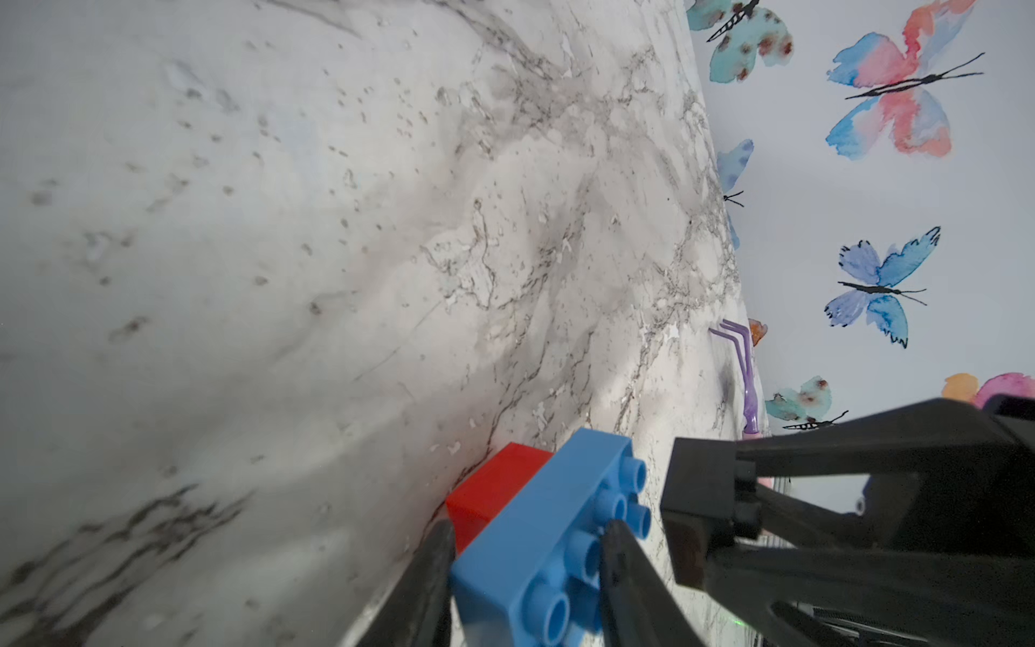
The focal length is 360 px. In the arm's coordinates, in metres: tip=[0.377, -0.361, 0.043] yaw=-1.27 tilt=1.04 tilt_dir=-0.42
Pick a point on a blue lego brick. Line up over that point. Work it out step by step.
Blue lego brick: at (526, 578)
Going straight down, the gripper lands at: (522, 535)
Gap right in the picture: about -0.014 m
Gap up in the picture: about -0.003 m
Picture right, in the arm's axes = (cos(yaw), sin(yaw)) = (cos(-1.27), sin(-1.27)) = (0.296, -0.955)
Picture up, in the arm's axes = (-sin(yaw), cos(yaw)) = (0.955, 0.296)
Move = gap right * picture right + gap up * picture up = -0.014 * (0.296, -0.955) + (-0.003) * (0.955, 0.296) = (-0.007, 0.012) m
New position = tip + move = (0.377, -0.361) + (-0.007, 0.012) = (0.370, -0.349) m
Distance to move = sqrt((-0.007)^2 + 0.012^2) = 0.014 m
Lined up before the move (within 0.02 m)? 0.014 < 0.02, so yes
